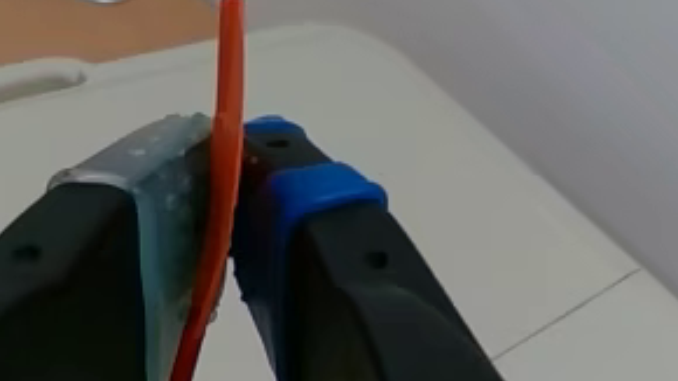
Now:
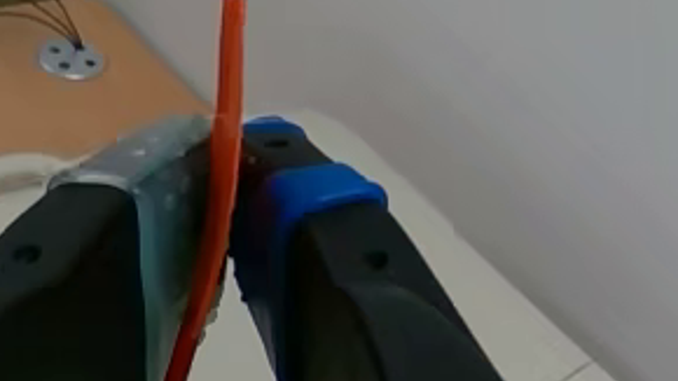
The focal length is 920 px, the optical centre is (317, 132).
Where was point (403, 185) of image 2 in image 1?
[441, 93]
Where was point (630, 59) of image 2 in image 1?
out of view
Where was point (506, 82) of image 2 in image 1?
out of view
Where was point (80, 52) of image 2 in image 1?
out of view
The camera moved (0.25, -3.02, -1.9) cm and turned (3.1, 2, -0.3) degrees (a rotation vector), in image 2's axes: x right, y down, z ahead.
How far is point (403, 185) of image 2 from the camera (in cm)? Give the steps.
Match in image 1: (441, 93)
Lens distortion: small
Corrected for the turn = (441, 93) rotated by (-3.1, -2, 0.3) degrees = (408, 143)
Disparity in y = 143 − 185 = -42 px
Pixels from centre = 143 − 132 = 11 px
Depth = (focal length × move down − pixels from centre × move ahead) / disparity = (920 × (-3.02) − 11 × (-1.9)) / (-42) = (-2778.4 − (-20.9)) / (-42) = -2757.5 / (-42) = 65.7 cm
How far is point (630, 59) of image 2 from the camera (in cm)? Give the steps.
Match in image 1: out of view, so can't triangulate
Depth by eye ≈ 65.2 cm
